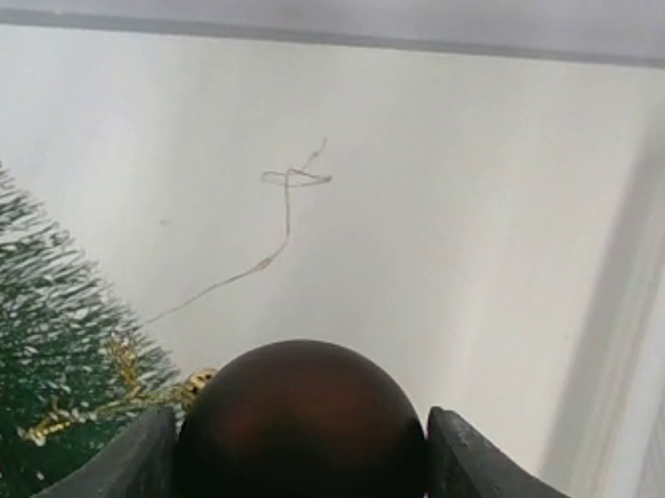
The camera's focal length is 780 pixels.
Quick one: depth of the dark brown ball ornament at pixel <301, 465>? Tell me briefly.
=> 0.131 m or so.
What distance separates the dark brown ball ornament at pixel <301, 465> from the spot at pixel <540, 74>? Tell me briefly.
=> About 0.502 m.
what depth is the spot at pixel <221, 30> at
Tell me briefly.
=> Its depth is about 0.680 m.
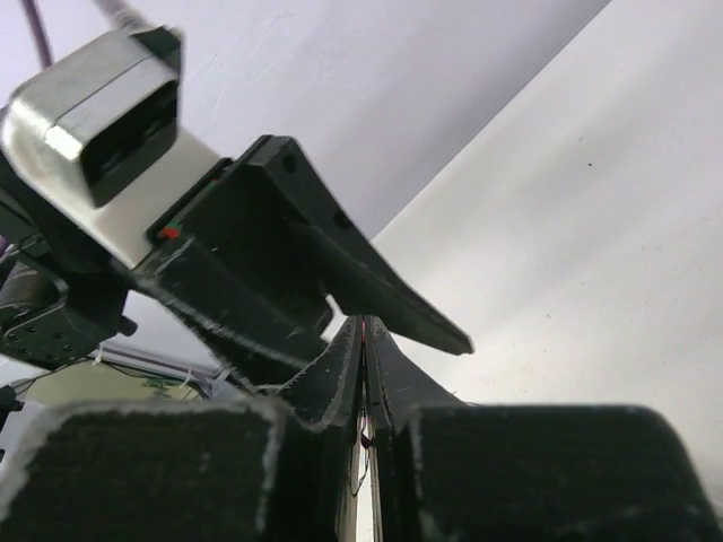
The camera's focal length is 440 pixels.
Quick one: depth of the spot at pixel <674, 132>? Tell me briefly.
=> 0.410 m or so.
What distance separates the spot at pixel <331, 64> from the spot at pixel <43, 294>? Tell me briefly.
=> About 0.436 m.
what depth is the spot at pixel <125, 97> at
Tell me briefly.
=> Its depth is about 0.134 m.
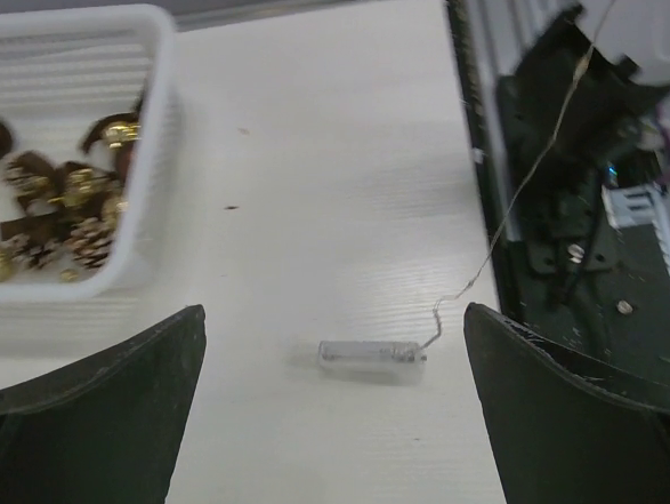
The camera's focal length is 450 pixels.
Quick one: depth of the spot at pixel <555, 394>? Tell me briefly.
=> 0.088 m or so.
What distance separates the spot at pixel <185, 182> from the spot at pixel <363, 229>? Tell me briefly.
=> About 0.187 m.
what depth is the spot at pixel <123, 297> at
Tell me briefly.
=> Its depth is about 0.414 m.
